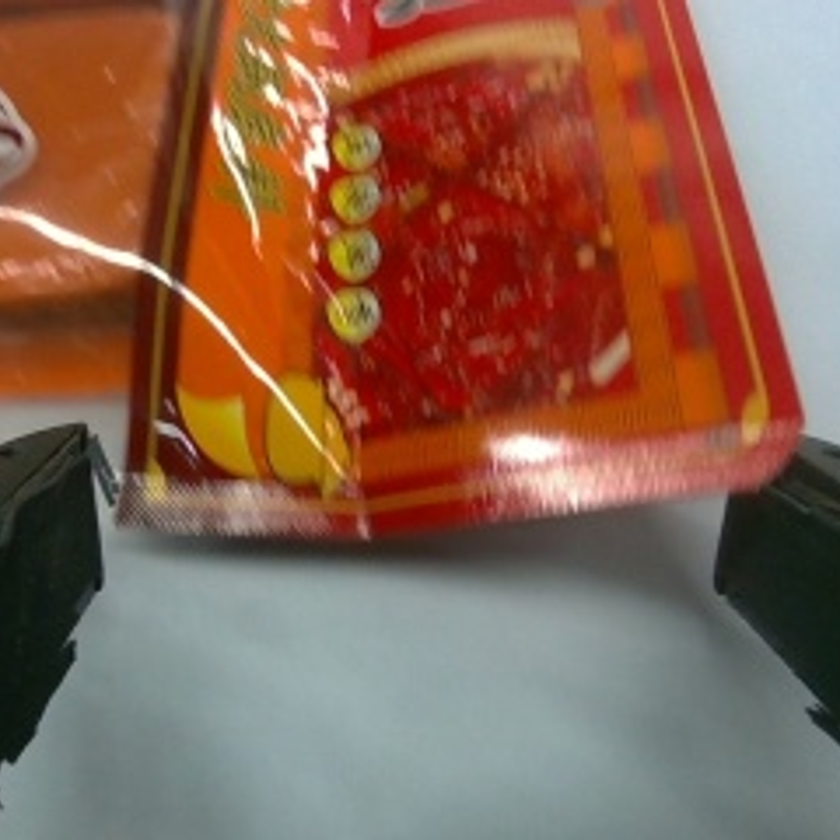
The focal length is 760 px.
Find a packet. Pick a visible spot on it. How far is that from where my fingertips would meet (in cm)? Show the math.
Where the fingertips would meet: at (401, 477), depth ~ 11.2 cm
Packet: at (460, 316), depth ~ 11.0 cm
Forward = object depth - fingertip depth = 11.0 - 11.2 = -0.2 cm
Right of the fingertips ~ 0.8 cm
Down from the fingertips ~ -2.3 cm
Distance = sqrt(forward**2 + right**2 + down**2) = sqrt((-0.2)**2 + 0.8**2 + (-2.3)**2) = 2.4 cm
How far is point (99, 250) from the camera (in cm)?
11.9
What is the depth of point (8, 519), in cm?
7.4
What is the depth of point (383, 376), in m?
0.112
